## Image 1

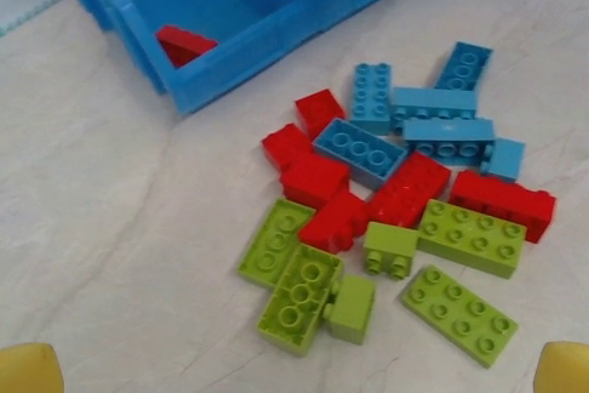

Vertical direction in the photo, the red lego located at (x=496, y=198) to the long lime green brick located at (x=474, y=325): down.
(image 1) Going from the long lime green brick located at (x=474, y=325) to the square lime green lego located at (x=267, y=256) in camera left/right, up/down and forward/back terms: 12.7 centimetres left, 3.6 centimetres up and 4.5 centimetres forward.
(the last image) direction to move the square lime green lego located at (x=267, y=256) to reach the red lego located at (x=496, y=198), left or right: right
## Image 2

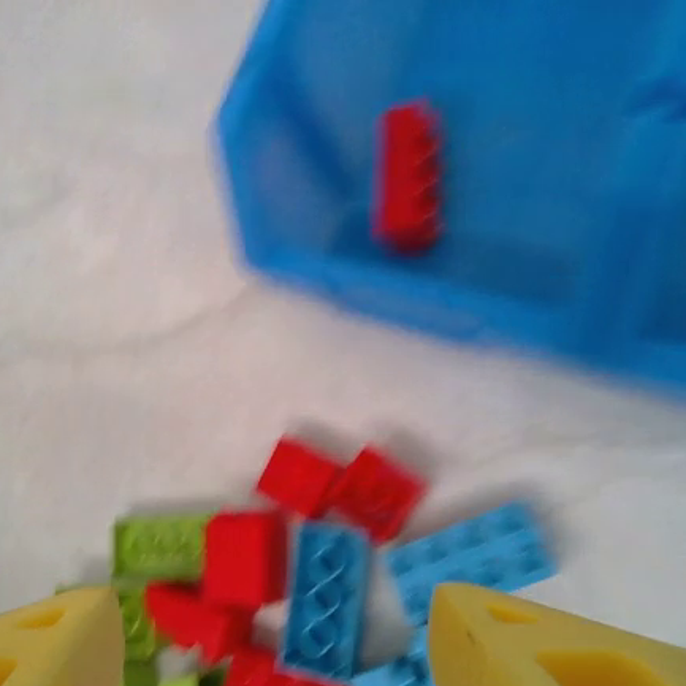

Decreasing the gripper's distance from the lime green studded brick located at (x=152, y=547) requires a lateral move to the left.
